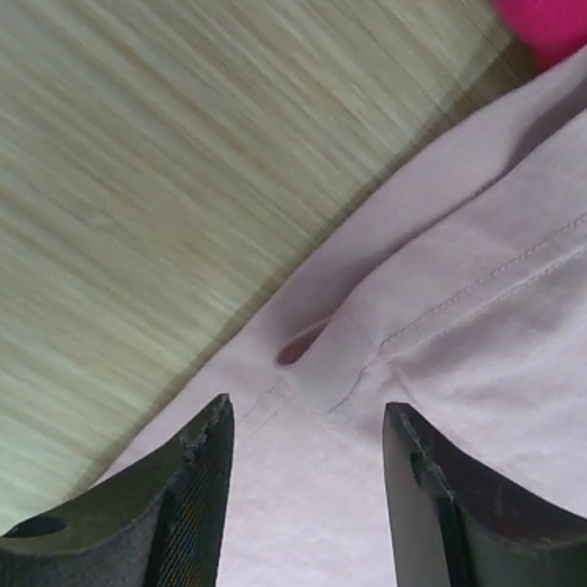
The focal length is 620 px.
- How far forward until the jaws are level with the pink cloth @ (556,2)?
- approximately 5.4 cm
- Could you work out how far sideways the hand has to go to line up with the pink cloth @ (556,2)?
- right: 5.2 cm
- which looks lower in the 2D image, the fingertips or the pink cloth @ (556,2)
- the fingertips
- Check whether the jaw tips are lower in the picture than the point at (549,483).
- no
